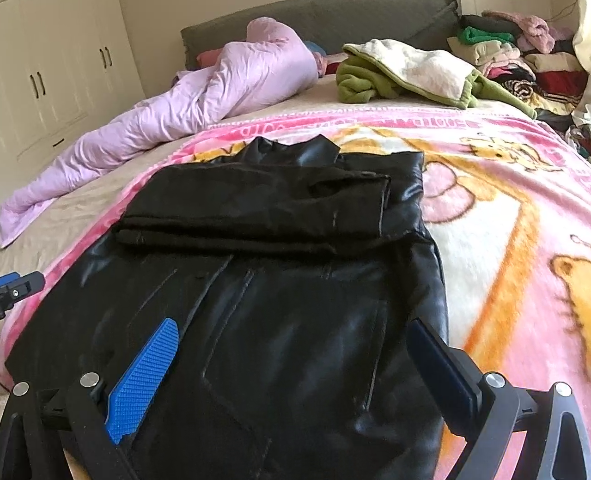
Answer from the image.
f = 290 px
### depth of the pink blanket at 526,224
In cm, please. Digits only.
26.6

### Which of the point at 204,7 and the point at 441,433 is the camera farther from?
point at 204,7

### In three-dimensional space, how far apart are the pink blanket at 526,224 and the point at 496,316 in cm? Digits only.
16.3

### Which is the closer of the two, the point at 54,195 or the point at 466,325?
point at 466,325

